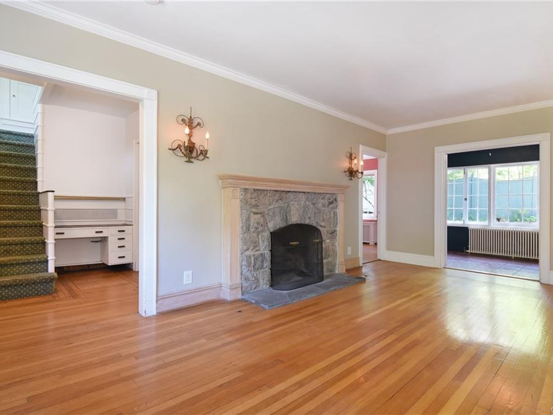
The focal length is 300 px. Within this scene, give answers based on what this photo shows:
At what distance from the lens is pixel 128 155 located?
5.36m

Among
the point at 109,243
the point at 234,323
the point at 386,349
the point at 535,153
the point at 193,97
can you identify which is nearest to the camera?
the point at 386,349

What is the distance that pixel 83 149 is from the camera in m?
5.11

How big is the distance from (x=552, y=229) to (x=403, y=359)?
12.3 ft

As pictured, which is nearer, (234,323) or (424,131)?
(234,323)

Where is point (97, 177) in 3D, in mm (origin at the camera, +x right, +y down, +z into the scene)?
(-3085, -518, 5257)

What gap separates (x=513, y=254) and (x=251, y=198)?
236 inches

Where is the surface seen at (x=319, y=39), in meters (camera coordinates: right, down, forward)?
(0.39, -1.54, 2.72)

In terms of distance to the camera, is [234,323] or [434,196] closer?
[234,323]

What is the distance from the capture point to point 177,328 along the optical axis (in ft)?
8.51

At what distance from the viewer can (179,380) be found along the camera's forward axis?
1.83 m

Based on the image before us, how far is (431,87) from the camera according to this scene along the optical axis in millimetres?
3711

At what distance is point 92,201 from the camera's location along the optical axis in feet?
16.9

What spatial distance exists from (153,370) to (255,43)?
110 inches

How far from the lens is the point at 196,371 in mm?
1921

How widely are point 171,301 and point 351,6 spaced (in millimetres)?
3061

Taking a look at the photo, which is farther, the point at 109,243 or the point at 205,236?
the point at 109,243

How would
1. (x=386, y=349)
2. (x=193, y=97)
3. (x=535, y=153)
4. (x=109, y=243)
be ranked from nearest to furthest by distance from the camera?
(x=386, y=349), (x=193, y=97), (x=109, y=243), (x=535, y=153)

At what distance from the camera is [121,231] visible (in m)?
4.99

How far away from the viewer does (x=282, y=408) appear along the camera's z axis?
1554mm

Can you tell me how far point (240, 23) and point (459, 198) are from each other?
6776 mm

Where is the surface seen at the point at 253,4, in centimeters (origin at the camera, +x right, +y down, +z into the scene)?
(-17, -154, 227)

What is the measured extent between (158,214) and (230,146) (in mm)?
1120
